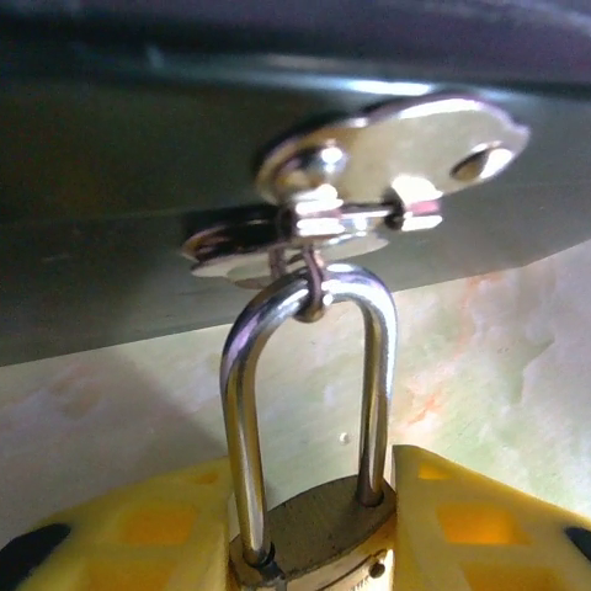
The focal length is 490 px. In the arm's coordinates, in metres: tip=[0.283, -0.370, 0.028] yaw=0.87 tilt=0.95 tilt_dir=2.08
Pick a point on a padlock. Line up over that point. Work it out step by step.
Padlock: at (309, 539)
Going straight down, the gripper lands at: (286, 448)
Gap right in the picture ≈ -0.007 m (measured in the arm's xy plane; from this camera angle, the point appears right of the landing spot)
Gap up in the picture ≈ -0.015 m
Picture right, in the arm's axes = (cos(yaw), sin(yaw)) = (cos(0.87), sin(0.87)) = (0.645, 0.764)
Picture up, in the arm's axes = (-sin(yaw), cos(yaw)) = (-0.764, 0.645)
Move = gap right · picture right + gap up · picture up = -0.007 · (0.645, 0.764) + (-0.015) · (-0.764, 0.645) = (0.007, -0.015) m
New position = tip + move = (0.283, -0.370) + (0.007, -0.015) = (0.290, -0.385) m
Length of the move = √(0.007² + (-0.015)²) = 0.017 m
Lined up before the move (within 0.02 m)? 0.017 < 0.02, so yes
